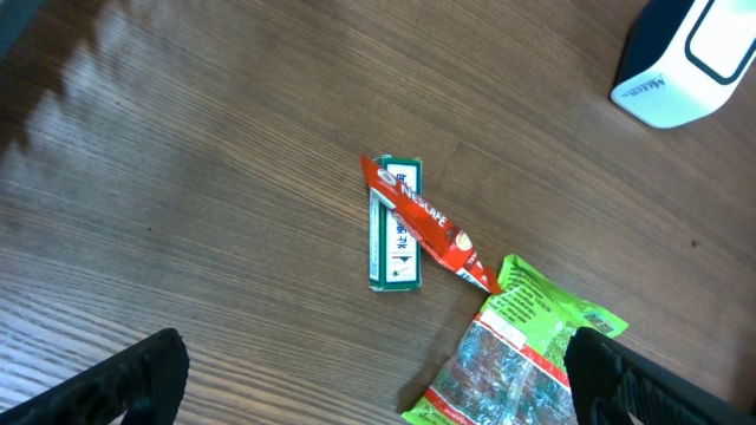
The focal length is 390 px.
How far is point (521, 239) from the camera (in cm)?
34.3
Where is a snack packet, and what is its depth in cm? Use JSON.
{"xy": [442, 237], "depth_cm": 28.4}
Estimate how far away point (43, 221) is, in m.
0.229
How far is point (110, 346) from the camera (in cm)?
23.8
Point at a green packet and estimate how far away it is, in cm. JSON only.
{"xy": [500, 384], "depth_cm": 31.0}
